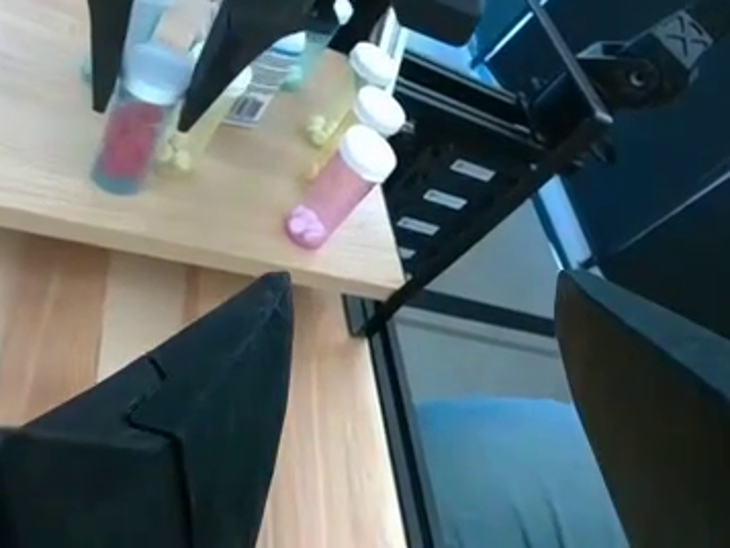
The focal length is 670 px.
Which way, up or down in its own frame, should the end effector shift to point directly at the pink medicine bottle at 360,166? down
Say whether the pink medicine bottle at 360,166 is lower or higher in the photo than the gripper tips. higher
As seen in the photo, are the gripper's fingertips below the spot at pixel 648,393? no
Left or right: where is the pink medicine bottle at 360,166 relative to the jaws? left
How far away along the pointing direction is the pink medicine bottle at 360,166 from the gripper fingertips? 6.7in
